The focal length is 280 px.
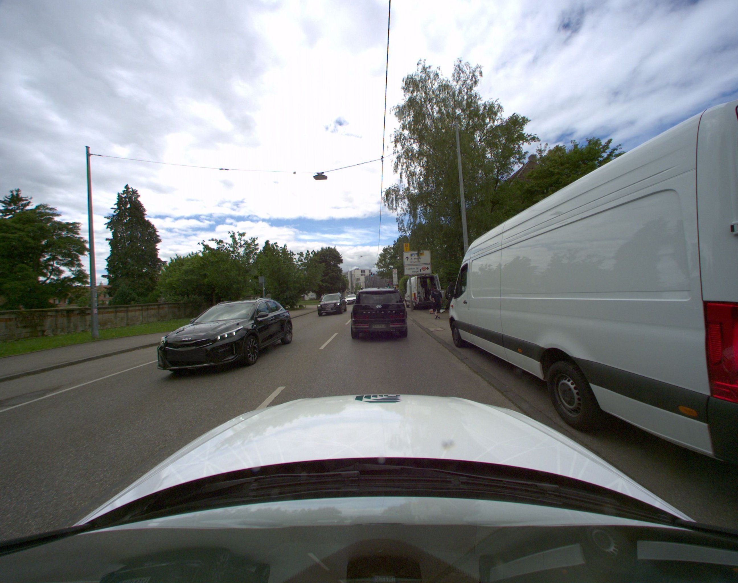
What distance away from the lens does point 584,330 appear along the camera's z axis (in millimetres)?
2615

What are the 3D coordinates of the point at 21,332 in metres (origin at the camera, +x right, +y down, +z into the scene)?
(-15.17, 1.83, 11.89)

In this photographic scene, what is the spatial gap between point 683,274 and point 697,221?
1.07 feet

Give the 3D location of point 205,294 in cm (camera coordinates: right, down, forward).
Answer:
(-1618, 43, 2646)

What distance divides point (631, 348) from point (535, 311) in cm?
130

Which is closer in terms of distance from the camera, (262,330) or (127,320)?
(262,330)

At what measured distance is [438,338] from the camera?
8.67 meters

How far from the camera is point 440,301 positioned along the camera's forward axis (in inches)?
559

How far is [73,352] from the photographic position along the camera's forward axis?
30.3 ft

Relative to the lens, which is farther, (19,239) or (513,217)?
(19,239)

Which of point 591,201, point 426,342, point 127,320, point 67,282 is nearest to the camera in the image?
point 591,201

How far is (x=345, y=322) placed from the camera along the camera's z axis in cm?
1450

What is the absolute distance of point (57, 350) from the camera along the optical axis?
9.66 m

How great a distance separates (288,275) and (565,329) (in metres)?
29.0

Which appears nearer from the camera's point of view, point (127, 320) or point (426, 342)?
point (426, 342)

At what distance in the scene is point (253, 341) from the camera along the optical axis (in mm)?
6307

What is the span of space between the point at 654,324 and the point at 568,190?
1624 millimetres

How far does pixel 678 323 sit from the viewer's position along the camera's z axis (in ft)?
5.93

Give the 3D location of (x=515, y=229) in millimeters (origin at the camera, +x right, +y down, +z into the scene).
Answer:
(2049, -861, 4004)

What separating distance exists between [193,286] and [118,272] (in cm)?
2628

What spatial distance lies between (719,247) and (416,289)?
60.0 ft

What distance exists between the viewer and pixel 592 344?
2.53 m

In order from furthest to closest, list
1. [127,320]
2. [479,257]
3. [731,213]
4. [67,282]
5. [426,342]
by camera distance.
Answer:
[67,282], [127,320], [426,342], [479,257], [731,213]
